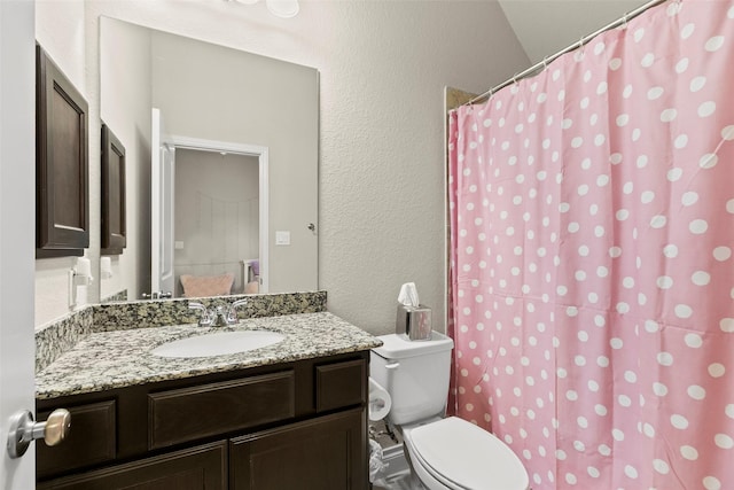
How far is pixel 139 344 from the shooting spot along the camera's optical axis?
1110 mm

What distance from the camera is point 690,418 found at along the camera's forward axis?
0.98m

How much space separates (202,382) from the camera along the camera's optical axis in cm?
92

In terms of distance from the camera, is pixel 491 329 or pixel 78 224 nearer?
pixel 78 224

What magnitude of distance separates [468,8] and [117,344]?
2440 mm

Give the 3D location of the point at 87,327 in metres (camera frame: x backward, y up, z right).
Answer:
(-1.19, -0.29, -0.99)

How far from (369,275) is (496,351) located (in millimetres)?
730

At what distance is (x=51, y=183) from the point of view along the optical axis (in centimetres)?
88

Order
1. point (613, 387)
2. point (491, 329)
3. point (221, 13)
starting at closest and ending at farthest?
point (613, 387)
point (221, 13)
point (491, 329)

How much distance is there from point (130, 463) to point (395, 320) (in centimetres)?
125

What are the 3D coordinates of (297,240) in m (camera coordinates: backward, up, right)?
(-1.58, 0.02, -0.33)

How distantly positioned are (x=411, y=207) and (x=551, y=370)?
1.02 m

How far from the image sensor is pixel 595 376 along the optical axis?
1.23 m

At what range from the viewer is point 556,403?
4.45 ft

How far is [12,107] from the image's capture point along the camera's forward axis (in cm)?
49

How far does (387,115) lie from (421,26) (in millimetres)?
569

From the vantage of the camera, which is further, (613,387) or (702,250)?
(613,387)

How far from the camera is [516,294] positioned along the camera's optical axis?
156cm

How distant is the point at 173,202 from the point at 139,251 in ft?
0.78

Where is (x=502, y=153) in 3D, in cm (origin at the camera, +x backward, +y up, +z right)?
(-162, 44, 66)

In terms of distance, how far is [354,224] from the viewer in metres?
1.71

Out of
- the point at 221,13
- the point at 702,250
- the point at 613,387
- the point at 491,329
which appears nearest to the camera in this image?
the point at 702,250

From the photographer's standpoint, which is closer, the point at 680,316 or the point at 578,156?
the point at 680,316
